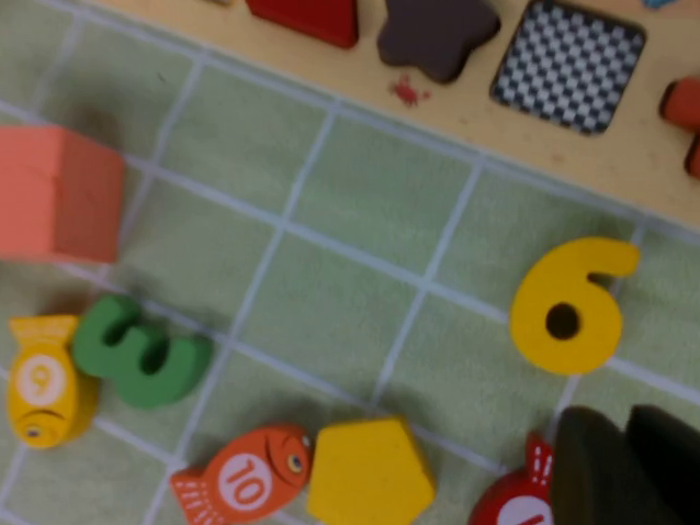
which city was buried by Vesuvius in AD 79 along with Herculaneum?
Pompeii

How much distance separates the camera from point [373, 422]? (in centimetres) Answer in JSON.
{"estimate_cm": 19.0}

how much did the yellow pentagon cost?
Can't tell from the photo.

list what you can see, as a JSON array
["yellow number 6", "green number 3", "orange fish with a 10", "yellow fish with a 9", "partly visible red fish", "yellow pentagon block", "red block", "light wooden board", "green cloth with pale grid lines", "dark gripper tips"]

How much distance separates the camera from point [314, 395]? (in centimetres) Answer in JSON.
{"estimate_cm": 19.8}

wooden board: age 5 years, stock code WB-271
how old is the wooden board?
The wooden board is 5 years old.

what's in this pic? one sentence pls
Colorful toy numbers, fish and blocks are scattered on a green cloth with pale grid lines, next to a light wooden board with shaped pieces on it.

I'm checking: point [114, 304] further than 10 centimetres from the camera? Answer in JSON.
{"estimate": true}

what is distance of the board at pixel [482, 121] to the camera
(in centimetres) Answer in JSON.
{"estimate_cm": 18.8}

